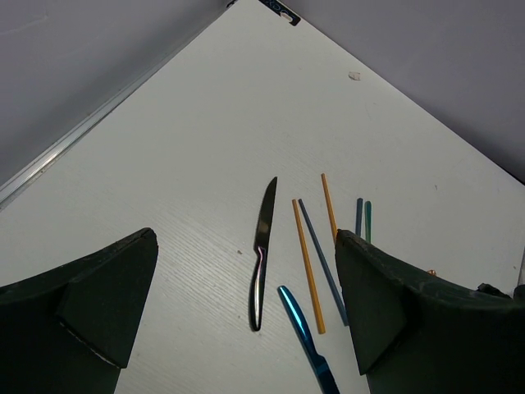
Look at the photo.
Along the gripper's pointing direction, how far is the fingertip plane from the blue knife at (305, 333)?
Answer: About 4.6 centimetres along the axis.
Along the gripper's pointing direction, how far is the fingertip plane from the black knife at (262, 254)?
Answer: About 13.5 centimetres along the axis.
Along the gripper's pointing direction, how far is the fingertip plane from the blue chopstick?
Answer: About 14.4 centimetres along the axis.
What left-right shift would put the TCP in line with the blue chopstick?
Answer: I'd say 9.7 centimetres to the right.
Side offset from my fingertips to the black knife at (262, 254)?
Answer: Around 1.3 centimetres to the right.
